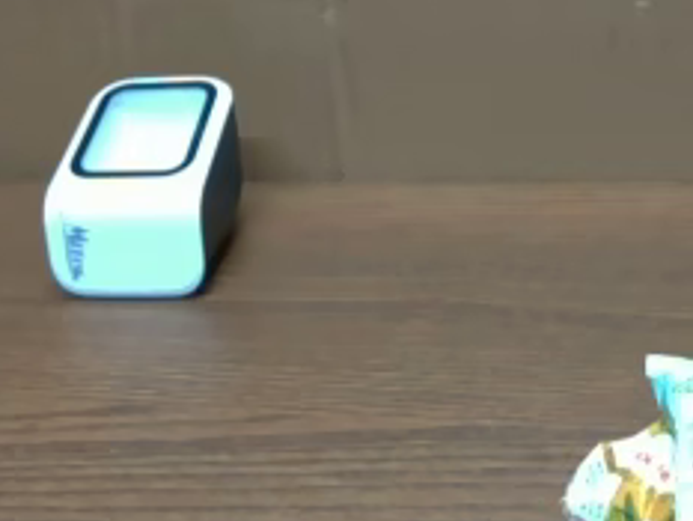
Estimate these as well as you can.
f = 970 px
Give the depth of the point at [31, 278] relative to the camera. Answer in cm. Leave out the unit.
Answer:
58
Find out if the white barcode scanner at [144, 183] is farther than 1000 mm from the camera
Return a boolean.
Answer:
False
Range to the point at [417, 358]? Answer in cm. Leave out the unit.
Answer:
46
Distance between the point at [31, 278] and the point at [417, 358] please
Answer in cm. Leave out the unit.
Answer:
25
